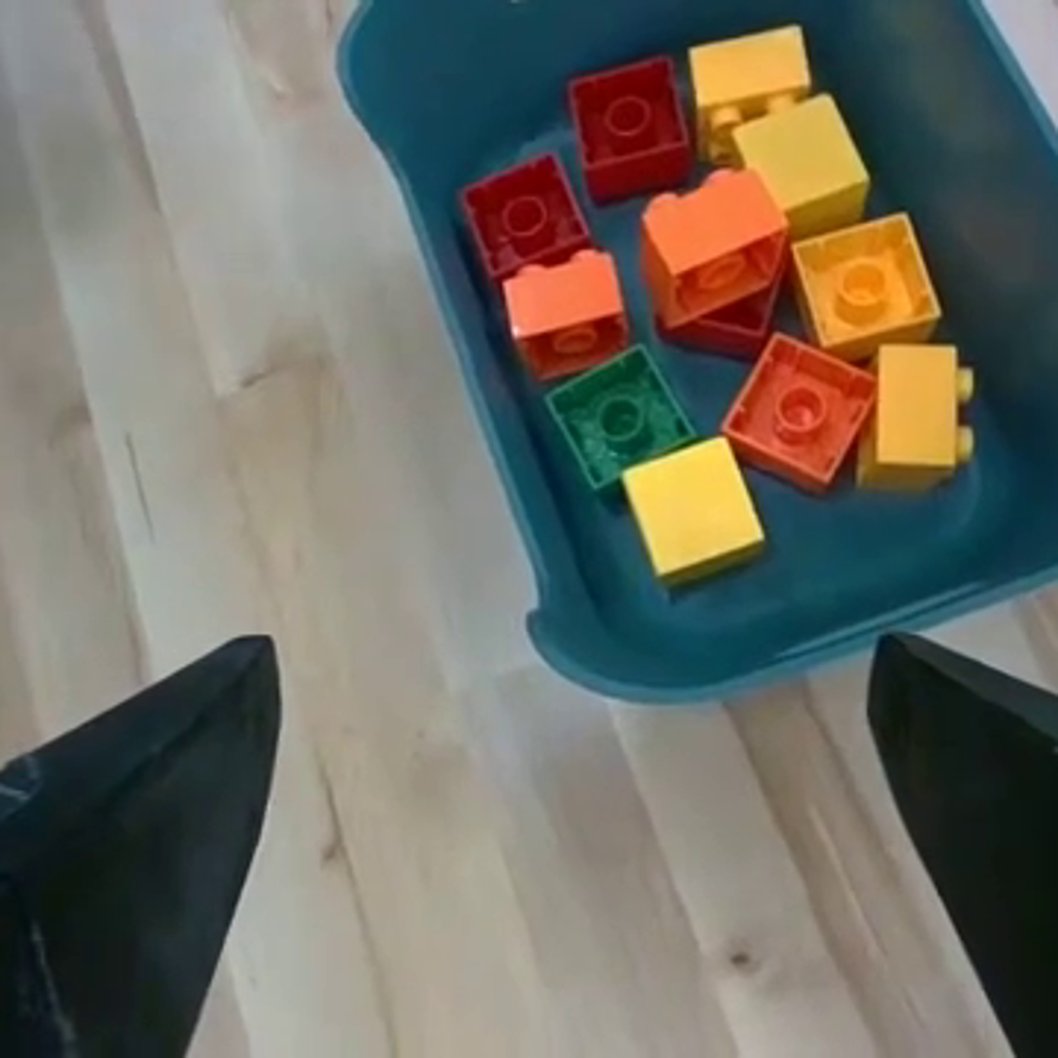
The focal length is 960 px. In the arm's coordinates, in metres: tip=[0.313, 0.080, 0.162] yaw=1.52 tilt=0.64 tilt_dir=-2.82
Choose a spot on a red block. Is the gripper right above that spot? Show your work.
Red block: at (624, 101)
Where the gripper would land: (675, 711)
Error right in the image ~ -0.012 m
Error up in the image ~ 0.182 m
Image right, in the arm's axes = (cos(yaw), sin(yaw)) = (cos(1.52), sin(1.52)) = (0.051, 0.999)
Image up, in the arm's axes = (-sin(yaw), cos(yaw)) = (-0.999, 0.051)
Move = error right * image right + error up * image up = -0.012 * (0.051, 0.999) + 0.182 * (-0.999, 0.051) = (-0.182, -0.003) m
Target = tip + move = (0.313, 0.080) + (-0.182, -0.003) = (0.131, 0.077) m
Distance to move = sqrt((-0.182)**2 + (-0.003)**2) = 0.182 m
Lined up (within 0.02 m)? 0.182 >= 0.02, so no
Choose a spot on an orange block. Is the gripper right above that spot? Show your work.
Orange block: at (718, 224)
Where the gripper would land: (675, 711)
Error right in the image ~ 0.014 m
Error up in the image ~ 0.121 m
Image right, in the arm's axes = (cos(yaw), sin(yaw)) = (cos(1.52), sin(1.52)) = (0.051, 0.999)
Image up, in the arm's axes = (-sin(yaw), cos(yaw)) = (-0.999, 0.051)
Move = error right * image right + error up * image up = 0.014 * (0.051, 0.999) + 0.121 * (-0.999, 0.051) = (-0.120, 0.020) m
Target = tip + move = (0.313, 0.080) + (-0.120, 0.020) = (0.193, 0.100) m
Distance to move = sqrt((-0.120)**2 + 0.020**2) = 0.122 m
Lined up (within 0.02 m)? 0.122 >= 0.02, so no
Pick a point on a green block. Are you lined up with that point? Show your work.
Green block: at (618, 415)
Where the gripper would land: (675, 711)
Error right in the image ~ -0.019 m
Error up in the image ~ 0.087 m
Image right, in the arm's axes = (cos(yaw), sin(yaw)) = (cos(1.52), sin(1.52)) = (0.051, 0.999)
Image up, in the arm's axes = (-sin(yaw), cos(yaw)) = (-0.999, 0.051)
Move = error right * image right + error up * image up = -0.019 * (0.051, 0.999) + 0.087 * (-0.999, 0.051) = (-0.088, -0.015) m
Target = tip + move = (0.313, 0.080) + (-0.088, -0.015) = (0.225, 0.065) m
Distance to move = sqrt((-0.088)**2 + (-0.015)**2) = 0.089 m
Lined up (within 0.02 m)? 0.089 >= 0.02, so no
